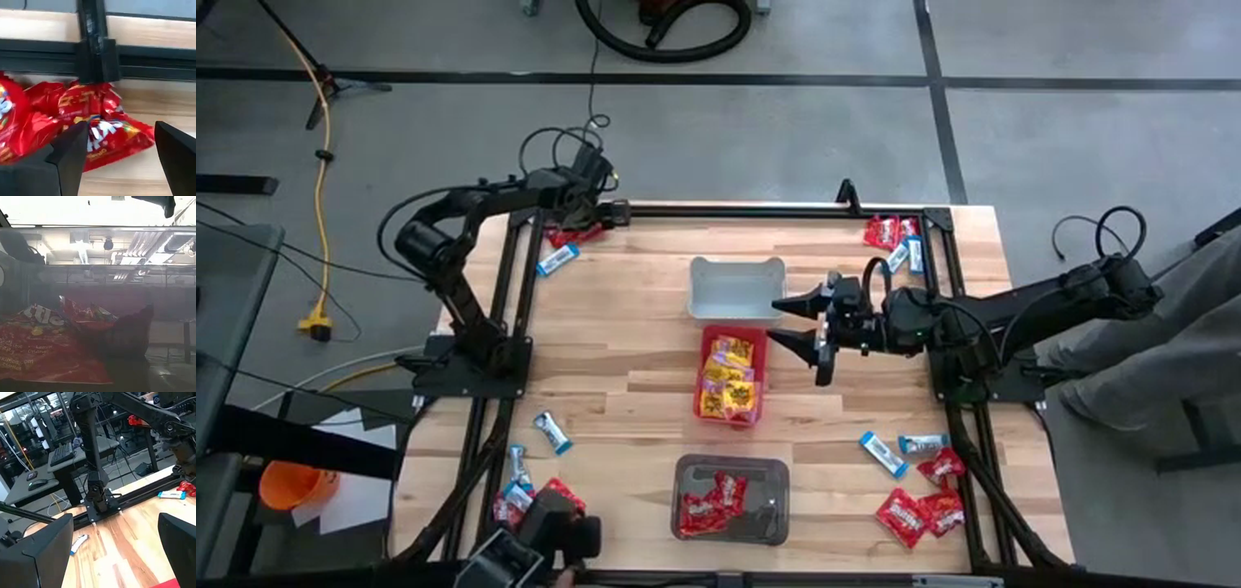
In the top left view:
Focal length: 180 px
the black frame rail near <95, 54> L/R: Left
